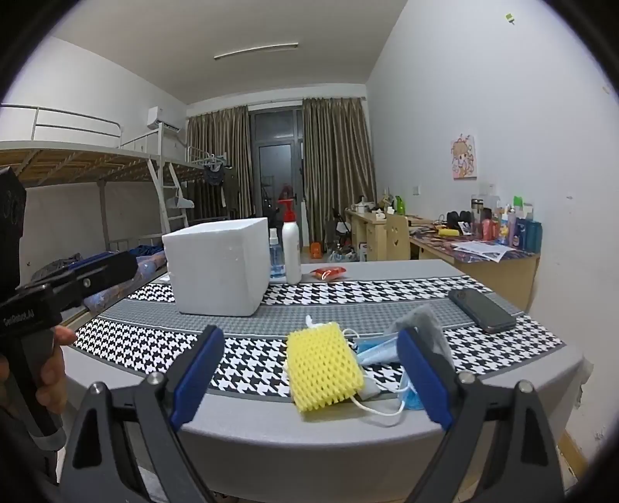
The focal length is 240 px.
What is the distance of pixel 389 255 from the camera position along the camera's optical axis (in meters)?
1.48

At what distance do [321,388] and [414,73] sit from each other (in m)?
2.66

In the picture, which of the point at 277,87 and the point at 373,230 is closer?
the point at 373,230

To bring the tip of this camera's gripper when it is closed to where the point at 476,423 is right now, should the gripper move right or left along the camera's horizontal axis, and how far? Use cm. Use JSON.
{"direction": "right", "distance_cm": 4.9}

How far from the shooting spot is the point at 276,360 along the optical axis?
0.29 metres

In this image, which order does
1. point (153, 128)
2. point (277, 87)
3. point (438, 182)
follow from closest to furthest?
point (438, 182) < point (153, 128) < point (277, 87)

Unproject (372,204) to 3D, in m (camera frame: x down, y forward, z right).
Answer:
(-0.803, 3.094, 0.853)

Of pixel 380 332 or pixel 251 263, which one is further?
pixel 251 263

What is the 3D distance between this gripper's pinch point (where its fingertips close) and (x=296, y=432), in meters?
0.13

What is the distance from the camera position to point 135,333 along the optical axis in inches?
13.33

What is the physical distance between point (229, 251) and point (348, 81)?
438.7cm

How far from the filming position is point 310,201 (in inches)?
151.72

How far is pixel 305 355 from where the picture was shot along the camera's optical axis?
0.797 feet

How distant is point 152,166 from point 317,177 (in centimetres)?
269.5

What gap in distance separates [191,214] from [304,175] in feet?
7.04

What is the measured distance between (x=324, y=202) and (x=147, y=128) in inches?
123.67

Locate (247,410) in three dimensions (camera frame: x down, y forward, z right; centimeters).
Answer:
(15.4, 20.9, -6.6)

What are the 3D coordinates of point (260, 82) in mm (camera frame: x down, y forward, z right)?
(-3106, 3129, -851)

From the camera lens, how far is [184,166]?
231.3 cm

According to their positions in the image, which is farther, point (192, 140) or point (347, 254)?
point (192, 140)

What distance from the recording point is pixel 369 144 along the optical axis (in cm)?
361.9

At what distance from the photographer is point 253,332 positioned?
0.36 meters

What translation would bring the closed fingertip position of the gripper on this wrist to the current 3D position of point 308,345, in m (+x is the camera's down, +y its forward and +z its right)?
(0.056, 0.128, -0.003)

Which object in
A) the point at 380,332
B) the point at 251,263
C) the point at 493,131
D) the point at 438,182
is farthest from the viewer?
the point at 438,182

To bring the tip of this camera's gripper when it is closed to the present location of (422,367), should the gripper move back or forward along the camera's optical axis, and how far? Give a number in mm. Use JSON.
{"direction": "back", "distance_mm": 47}

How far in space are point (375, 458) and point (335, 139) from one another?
4133mm

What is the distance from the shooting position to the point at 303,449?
0.17 metres
